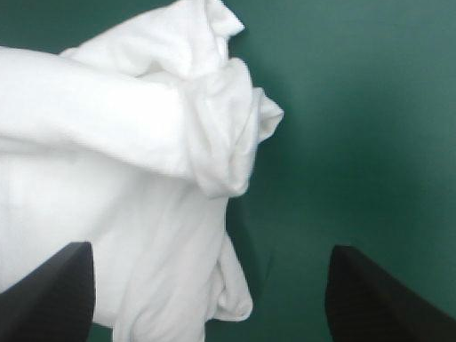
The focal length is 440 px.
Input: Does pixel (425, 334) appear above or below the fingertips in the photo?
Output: Below.
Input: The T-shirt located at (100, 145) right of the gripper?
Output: No.
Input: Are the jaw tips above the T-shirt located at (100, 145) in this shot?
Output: No.
